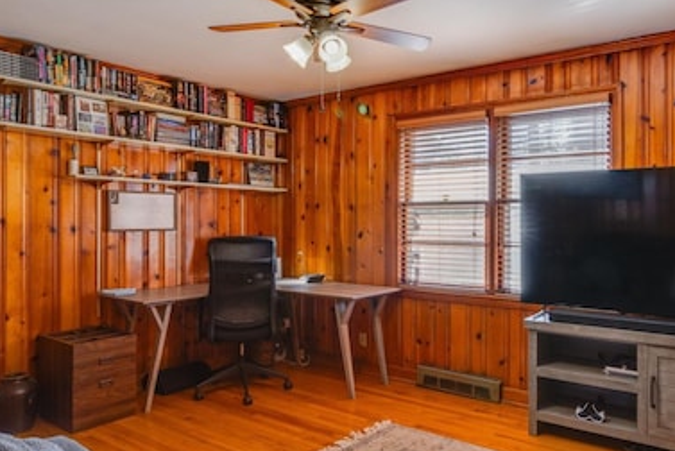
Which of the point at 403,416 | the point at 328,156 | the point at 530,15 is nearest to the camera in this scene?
the point at 530,15

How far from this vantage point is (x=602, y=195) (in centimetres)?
300

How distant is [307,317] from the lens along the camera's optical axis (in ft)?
16.7

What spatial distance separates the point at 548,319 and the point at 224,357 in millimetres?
2969

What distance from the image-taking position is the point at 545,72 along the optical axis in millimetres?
3578

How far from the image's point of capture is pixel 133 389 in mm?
3819

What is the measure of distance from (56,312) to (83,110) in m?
1.40

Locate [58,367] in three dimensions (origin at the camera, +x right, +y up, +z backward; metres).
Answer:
(-1.73, -0.91, -3.66)

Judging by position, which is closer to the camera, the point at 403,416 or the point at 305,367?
the point at 403,416

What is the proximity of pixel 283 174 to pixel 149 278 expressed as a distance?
1.57m

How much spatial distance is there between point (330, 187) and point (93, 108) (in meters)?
1.91

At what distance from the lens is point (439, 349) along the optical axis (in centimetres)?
414

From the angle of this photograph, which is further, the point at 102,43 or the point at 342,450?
the point at 102,43

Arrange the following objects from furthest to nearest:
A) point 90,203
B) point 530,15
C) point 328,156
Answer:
point 328,156 → point 90,203 → point 530,15

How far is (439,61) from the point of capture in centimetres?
382

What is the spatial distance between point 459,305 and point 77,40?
3.13 m

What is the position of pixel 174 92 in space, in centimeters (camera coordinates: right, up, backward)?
(-126, 106, -452)

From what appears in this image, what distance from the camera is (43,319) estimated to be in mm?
3951

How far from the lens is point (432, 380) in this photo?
410 centimetres

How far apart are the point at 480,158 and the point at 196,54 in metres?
2.14

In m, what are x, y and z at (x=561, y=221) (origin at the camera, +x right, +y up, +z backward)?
(1.39, 0.03, -3.16)

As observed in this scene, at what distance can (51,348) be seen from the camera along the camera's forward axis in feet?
12.3

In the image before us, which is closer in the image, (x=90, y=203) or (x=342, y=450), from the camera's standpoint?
(x=342, y=450)
